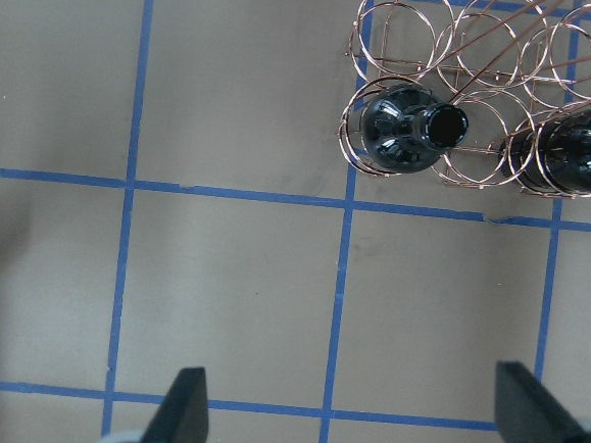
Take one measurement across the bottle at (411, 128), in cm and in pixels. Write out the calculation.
Real size: about 6.8 cm
Endpoints: (382, 92), (437, 159)
Size in the image = sqrt((437 - 382)^2 + (159 - 92)^2) = 87 px
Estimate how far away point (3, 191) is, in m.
0.524
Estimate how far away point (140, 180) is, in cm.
52.8
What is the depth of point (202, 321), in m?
0.534
